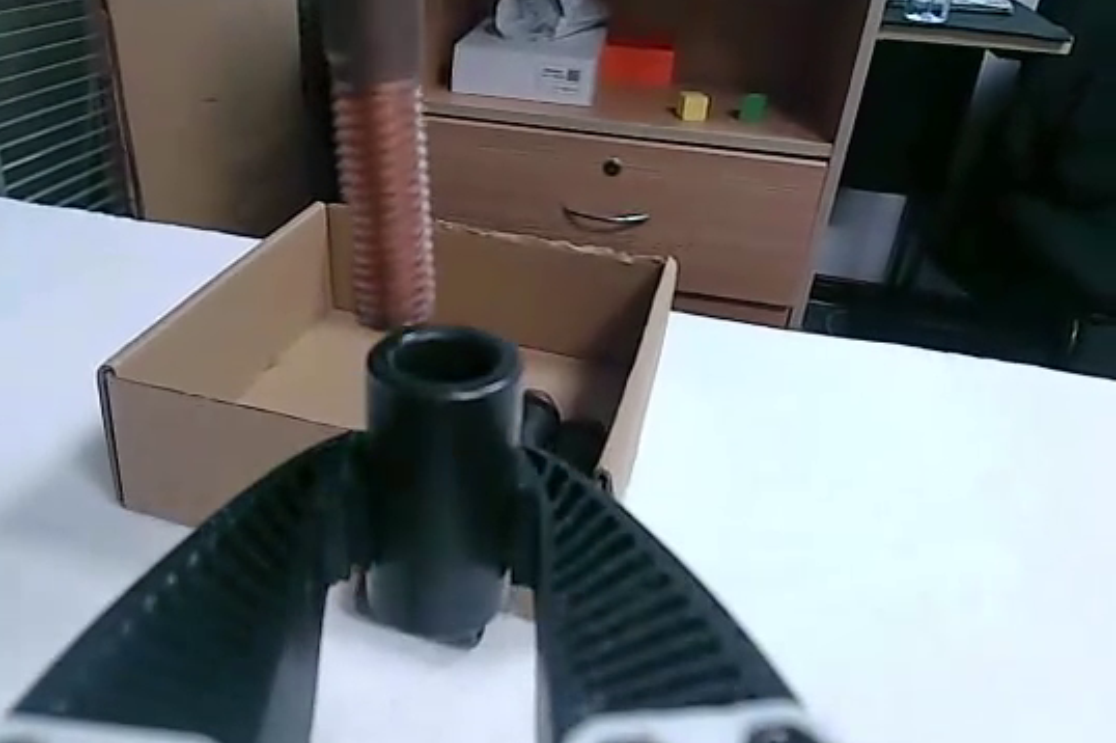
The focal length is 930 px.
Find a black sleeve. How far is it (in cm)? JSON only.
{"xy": [442, 474], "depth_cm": 12.7}
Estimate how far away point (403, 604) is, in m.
0.137
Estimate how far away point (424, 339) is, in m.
0.134
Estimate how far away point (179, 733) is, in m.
0.079
